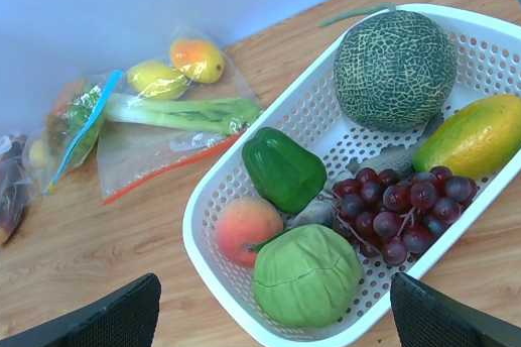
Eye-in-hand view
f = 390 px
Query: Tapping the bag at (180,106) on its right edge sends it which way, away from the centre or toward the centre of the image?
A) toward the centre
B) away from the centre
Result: B
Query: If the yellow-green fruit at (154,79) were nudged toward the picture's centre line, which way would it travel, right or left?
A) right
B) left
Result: A
